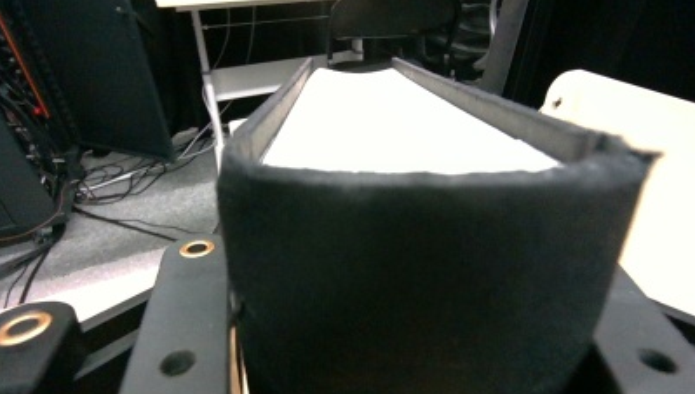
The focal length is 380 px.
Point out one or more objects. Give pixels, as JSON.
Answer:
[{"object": "black book", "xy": [424, 203]}]

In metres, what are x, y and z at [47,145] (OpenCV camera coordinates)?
(-1.144, -0.196, 1.397)

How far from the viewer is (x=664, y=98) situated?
0.22m

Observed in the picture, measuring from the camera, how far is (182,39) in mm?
1535

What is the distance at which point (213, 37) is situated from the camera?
65.67 inches

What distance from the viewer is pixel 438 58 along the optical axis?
1477 millimetres

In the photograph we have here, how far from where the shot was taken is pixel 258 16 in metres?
1.71

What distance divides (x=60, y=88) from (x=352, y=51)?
4.193 ft

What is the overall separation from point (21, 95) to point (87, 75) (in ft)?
0.82

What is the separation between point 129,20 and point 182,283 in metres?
1.48

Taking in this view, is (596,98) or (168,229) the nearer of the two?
(596,98)

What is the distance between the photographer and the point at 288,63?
181.9cm

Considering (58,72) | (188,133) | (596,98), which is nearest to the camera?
(596,98)

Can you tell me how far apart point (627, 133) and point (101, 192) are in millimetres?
1771

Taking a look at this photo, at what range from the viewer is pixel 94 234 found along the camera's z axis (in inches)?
52.35

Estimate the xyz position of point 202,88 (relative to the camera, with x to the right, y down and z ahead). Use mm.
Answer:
(-662, -499, 1703)

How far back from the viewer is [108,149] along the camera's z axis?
1622 millimetres

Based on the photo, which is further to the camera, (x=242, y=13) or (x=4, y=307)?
(x=242, y=13)
